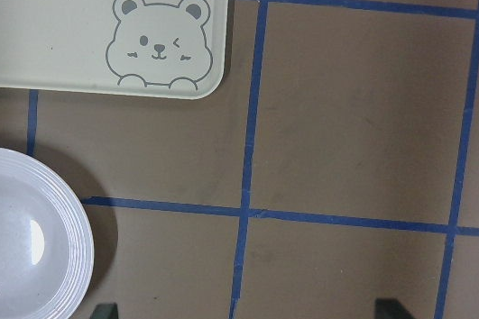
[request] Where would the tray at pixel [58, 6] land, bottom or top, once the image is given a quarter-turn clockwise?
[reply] top
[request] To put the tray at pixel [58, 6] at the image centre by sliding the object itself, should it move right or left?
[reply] right
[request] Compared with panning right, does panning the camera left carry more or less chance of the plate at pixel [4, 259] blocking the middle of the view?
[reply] more
